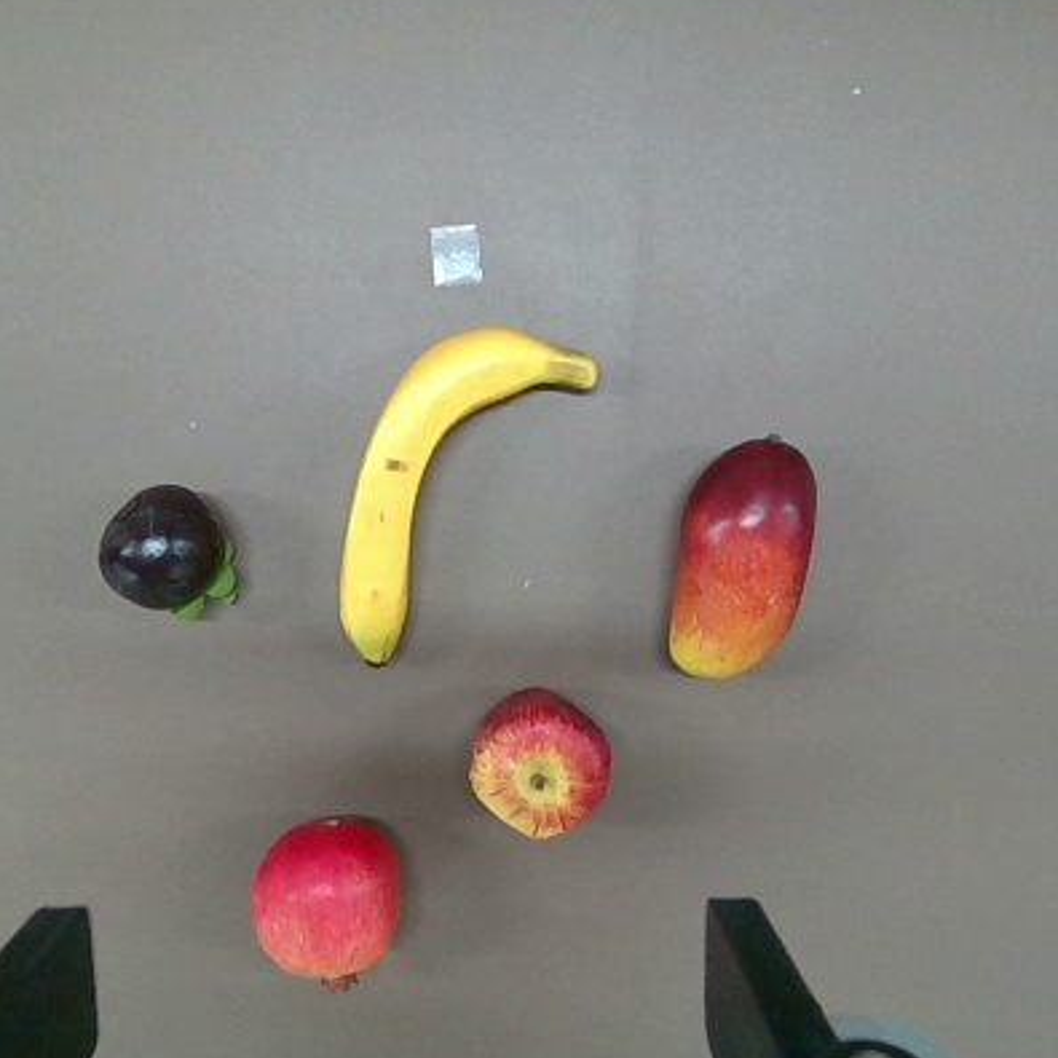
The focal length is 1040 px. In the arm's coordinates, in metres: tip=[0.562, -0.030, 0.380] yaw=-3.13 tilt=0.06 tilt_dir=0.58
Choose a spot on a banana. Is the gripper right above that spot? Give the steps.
Banana: at (478, 368)
Going straight down, the gripper lands at: (491, 563)
Gap right in the picture ~ -0.003 m
Gap up in the picture ~ 0.100 m
Picture right, in the arm's axes = (cos(yaw), sin(yaw)) = (cos(-3.13), sin(-3.13)) = (-1.000, -0.012)
Picture up, in the arm's axes = (-sin(yaw), cos(yaw)) = (0.012, -1.000)
Move = gap right * picture right + gap up * picture up = -0.003 * (-1.000, -0.012) + 0.100 * (0.012, -1.000) = (0.004, -0.100) m
New position = tip + move = (0.562, -0.030) + (0.004, -0.100) = (0.566, -0.130) m
Distance to move = sqrt(0.004**2 + (-0.100)**2) = 0.100 m
Lined up (within 0.02 m)? 0.100 >= 0.02, so no
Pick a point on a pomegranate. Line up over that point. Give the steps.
Pomegranate: at (330, 885)
Going straight down, the gripper lands at: (491, 563)
Gap right in the picture ~ -0.079 m
Gap up in the picture ~ -0.148 m
Picture right, in the arm's axes = (cos(yaw), sin(yaw)) = (cos(-3.13), sin(-3.13)) = (-1.000, -0.012)
Picture up, in the arm's axes = (-sin(yaw), cos(yaw)) = (0.012, -1.000)
Move = gap right * picture right + gap up * picture up = -0.079 * (-1.000, -0.012) + (-0.148) * (0.012, -1.000) = (0.077, 0.149) m
New position = tip + move = (0.562, -0.030) + (0.077, 0.149) = (0.639, 0.119) m
Distance to move = sqrt(0.077**2 + 0.149**2) = 0.168 m
Lined up before the move (within 0.02 m)? 0.168 >= 0.02, so no
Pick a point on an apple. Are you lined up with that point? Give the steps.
Apple: at (545, 756)
Going straight down, the gripper lands at: (491, 563)
Gap right in the picture ~ 0.026 m
Gap up in the picture ~ -0.083 m
Picture right, in the arm's axes = (cos(yaw), sin(yaw)) = (cos(-3.13), sin(-3.13)) = (-1.000, -0.012)
Picture up, in the arm's axes = (-sin(yaw), cos(yaw)) = (0.012, -1.000)
Move = gap right * picture right + gap up * picture up = 0.026 * (-1.000, -0.012) + (-0.083) * (0.012, -1.000) = (-0.027, 0.083) m
New position = tip + move = (0.562, -0.030) + (-0.027, 0.083) = (0.535, 0.053) m
Distance to move = sqrt((-0.027)**2 + 0.083**2) = 0.087 m
Lined up (within 0.02 m)? 0.087 >= 0.02, so no
